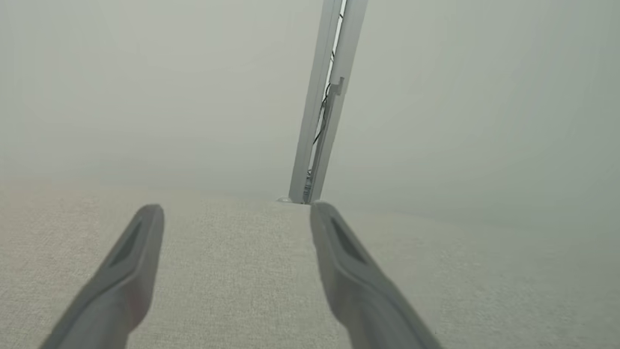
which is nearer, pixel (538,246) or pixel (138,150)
Pixel (538,246) is closer.
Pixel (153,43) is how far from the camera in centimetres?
I'd estimate 62.1 centimeters.
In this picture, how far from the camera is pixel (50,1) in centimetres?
About 56.3 centimeters.
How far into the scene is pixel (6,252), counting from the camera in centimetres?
Depth: 28.9 centimeters.
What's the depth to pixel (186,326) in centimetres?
Close to 26.0 centimeters.
